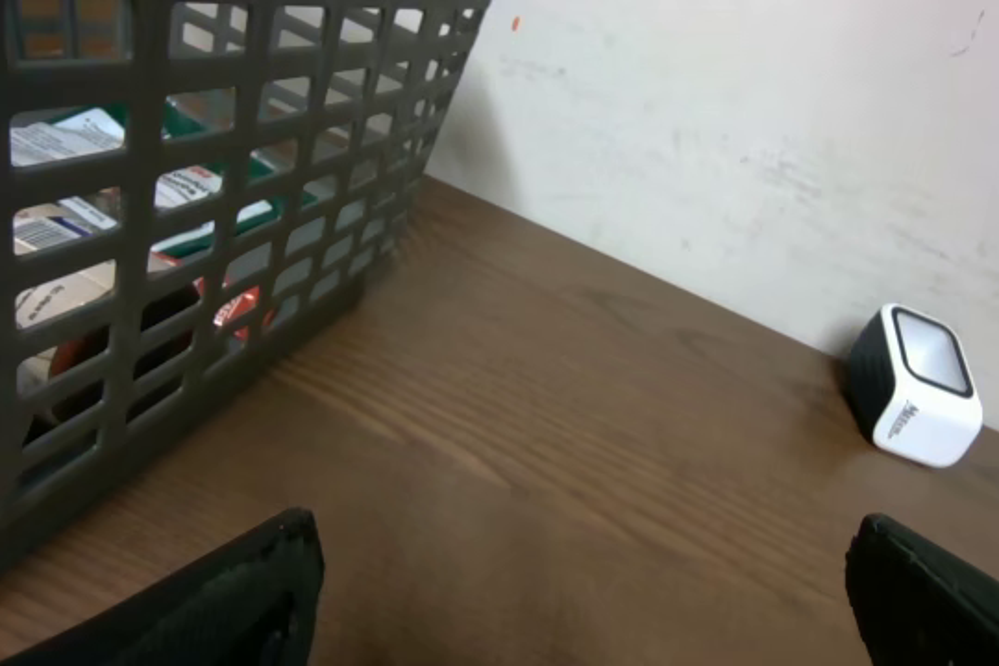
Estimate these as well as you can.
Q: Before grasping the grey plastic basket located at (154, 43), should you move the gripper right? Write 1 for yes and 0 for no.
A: 0
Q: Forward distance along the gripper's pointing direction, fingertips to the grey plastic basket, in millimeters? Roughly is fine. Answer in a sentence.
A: Only counting the approach direction, the grey plastic basket is forward of the fingertip plane by 80 mm.
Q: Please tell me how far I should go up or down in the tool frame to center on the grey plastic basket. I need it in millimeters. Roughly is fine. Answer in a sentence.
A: For the arm to point straight at the grey plastic basket, its up/down shift in the gripper's own frame is 72 mm up.
